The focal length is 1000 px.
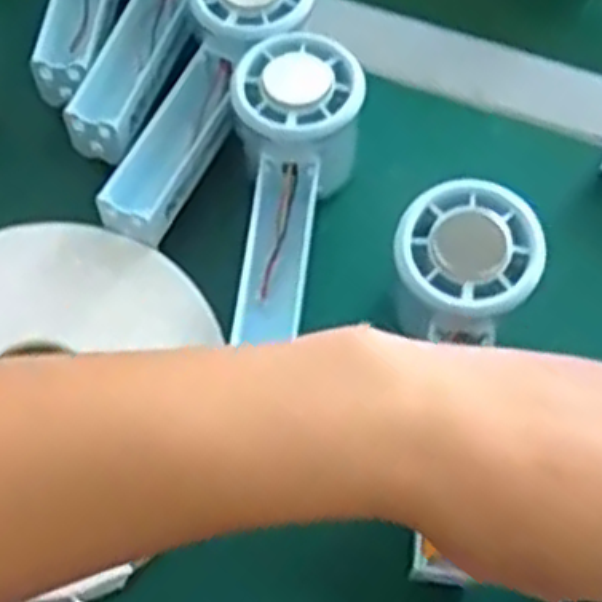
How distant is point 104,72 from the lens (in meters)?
0.467

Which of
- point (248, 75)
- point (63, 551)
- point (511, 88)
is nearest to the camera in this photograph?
point (63, 551)

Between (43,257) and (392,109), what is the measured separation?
172 millimetres

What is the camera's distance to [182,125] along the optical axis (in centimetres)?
46.1

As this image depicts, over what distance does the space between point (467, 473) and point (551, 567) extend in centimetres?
3.9

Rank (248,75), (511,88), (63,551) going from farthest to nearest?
(511,88) → (248,75) → (63,551)

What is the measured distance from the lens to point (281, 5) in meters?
0.449

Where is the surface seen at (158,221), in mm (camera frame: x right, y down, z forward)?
(-62, -35, 435)

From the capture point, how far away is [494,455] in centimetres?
29.1

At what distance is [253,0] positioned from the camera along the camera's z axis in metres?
0.451

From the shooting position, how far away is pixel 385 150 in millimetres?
468

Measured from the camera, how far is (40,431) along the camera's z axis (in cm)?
26.6

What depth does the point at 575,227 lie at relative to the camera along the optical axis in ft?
1.526

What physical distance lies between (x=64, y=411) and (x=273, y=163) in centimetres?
19.6

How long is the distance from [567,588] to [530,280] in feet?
0.414

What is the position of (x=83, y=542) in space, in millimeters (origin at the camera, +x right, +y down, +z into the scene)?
(-61, 68, 282)

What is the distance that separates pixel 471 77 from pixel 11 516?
336mm

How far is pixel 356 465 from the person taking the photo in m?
0.288

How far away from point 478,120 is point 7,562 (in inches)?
11.80

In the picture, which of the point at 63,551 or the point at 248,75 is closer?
the point at 63,551

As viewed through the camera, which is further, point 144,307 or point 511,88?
point 511,88

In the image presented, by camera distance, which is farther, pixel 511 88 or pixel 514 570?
pixel 511 88

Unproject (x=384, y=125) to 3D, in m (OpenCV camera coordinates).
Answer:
(0.039, -0.082, 0.465)
